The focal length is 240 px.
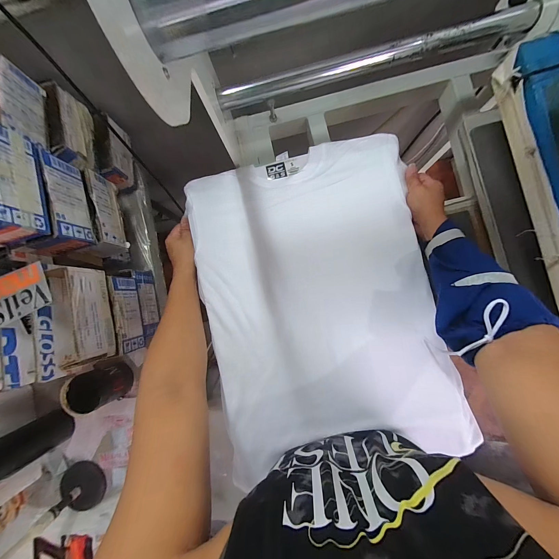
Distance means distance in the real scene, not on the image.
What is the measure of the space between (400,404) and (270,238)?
0.37 m

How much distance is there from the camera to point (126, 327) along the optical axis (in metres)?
0.46

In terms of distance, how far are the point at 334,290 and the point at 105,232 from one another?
17.91 inches

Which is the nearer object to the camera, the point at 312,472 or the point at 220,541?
the point at 220,541

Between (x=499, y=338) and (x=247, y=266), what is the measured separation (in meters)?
0.38

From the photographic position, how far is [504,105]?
1.162ft

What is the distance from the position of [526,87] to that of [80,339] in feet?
2.34

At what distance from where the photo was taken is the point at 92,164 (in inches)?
20.11

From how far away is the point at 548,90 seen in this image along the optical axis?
31.1cm

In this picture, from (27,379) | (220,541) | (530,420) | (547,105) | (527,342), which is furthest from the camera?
(27,379)

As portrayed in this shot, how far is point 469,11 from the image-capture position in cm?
53.7

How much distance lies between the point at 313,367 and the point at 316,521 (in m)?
0.23

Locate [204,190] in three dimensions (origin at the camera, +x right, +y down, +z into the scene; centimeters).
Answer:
(-14.8, -17.7, 47.3)

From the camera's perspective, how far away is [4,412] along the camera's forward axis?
54.5cm

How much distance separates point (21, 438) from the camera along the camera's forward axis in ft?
1.64

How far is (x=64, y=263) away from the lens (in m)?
0.47

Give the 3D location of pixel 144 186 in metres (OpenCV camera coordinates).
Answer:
(-0.359, -0.248, 0.636)

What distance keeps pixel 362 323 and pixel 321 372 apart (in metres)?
0.11

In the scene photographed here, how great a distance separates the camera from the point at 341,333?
0.43 m

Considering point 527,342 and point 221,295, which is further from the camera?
point 221,295

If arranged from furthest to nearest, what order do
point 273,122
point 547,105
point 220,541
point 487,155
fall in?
1. point 273,122
2. point 487,155
3. point 547,105
4. point 220,541

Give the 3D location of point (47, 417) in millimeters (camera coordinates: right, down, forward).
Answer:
(-548, 325, 562)

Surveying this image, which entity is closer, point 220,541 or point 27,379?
point 220,541
